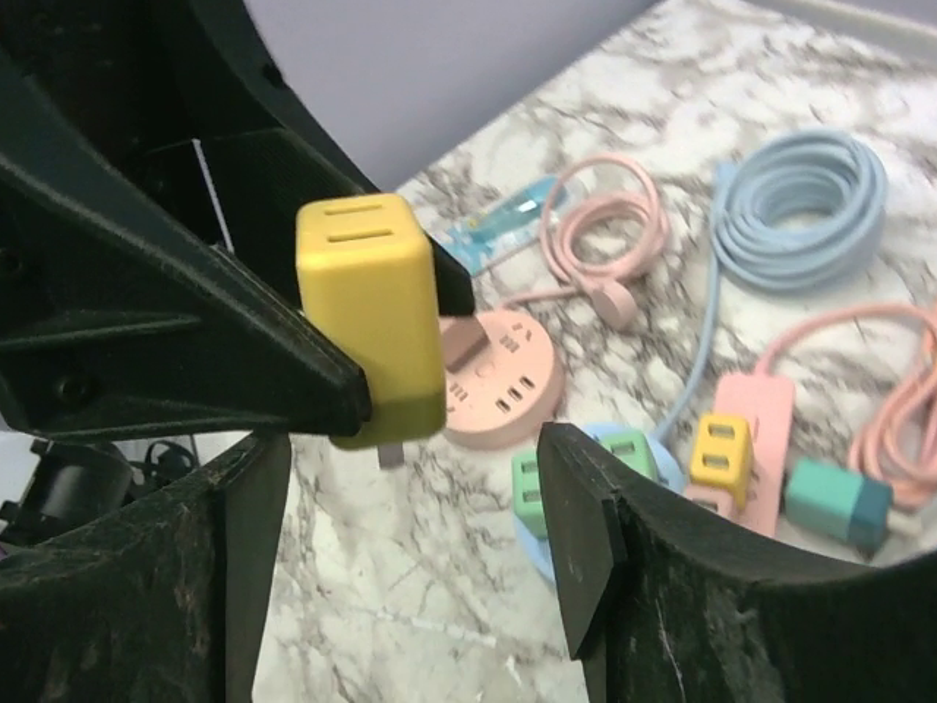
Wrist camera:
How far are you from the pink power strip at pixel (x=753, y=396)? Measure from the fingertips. 30.8 centimetres
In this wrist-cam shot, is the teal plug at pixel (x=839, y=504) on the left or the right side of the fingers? right
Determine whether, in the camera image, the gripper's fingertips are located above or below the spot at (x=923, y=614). above
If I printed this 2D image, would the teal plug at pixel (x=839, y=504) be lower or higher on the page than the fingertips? lower
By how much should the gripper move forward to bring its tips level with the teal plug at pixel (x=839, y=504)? 6.4 centimetres
